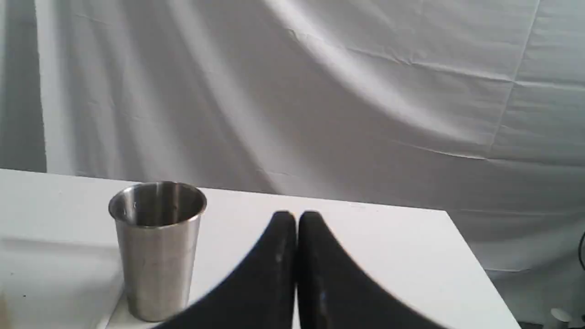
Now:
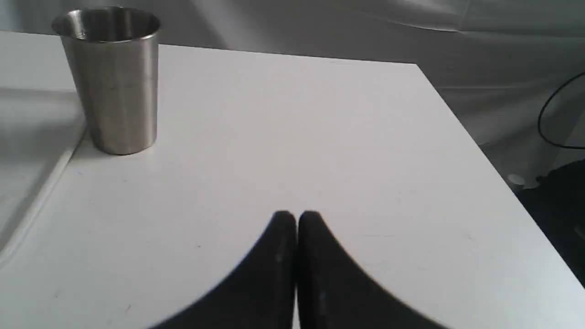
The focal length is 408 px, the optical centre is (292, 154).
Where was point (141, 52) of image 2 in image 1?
[185, 231]
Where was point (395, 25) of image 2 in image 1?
[422, 154]
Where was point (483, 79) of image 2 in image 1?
[515, 205]
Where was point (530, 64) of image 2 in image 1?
[563, 192]
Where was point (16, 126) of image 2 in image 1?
[60, 286]
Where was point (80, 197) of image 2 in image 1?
out of view
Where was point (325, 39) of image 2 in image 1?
[354, 164]
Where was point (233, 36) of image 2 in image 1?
[266, 160]
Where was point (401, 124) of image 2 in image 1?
[433, 282]
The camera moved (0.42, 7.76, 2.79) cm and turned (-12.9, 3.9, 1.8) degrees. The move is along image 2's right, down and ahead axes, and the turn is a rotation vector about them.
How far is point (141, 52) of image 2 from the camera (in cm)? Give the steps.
Same point in image 1: (185, 231)
Lens distortion: small
Without the rotation = (185, 231) rotated by (12.9, -3.9, -1.8) degrees = (158, 143)
Disparity in y = 143 - 52 = 91 px
Pixels from centre = 143 - 154 = -11 px
Depth = (focal length * move down - pixels from centre * move ahead) / disparity = (408 * 7.76 - (-11) * 2.79) / 91 = (3166.08 - (-30.69)) / 91 = 3196.77 / 91 = 35.1 cm
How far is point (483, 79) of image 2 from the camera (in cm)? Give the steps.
Same point in image 1: (515, 205)
Lens distortion: small
Without the rotation = (515, 205) rotated by (12.9, -3.9, -1.8) degrees = (480, 106)
Disparity in y = 106 - 79 = 27 px
Pixels from centre = 106 - 154 = -48 px
Depth = (focal length * move down - pixels from centre * move ahead) / disparity = (408 * 7.76 - (-48) * 2.79) / 27 = (3166.08 - (-133.92)) / 27 = 3300 / 27 = 122.2 cm
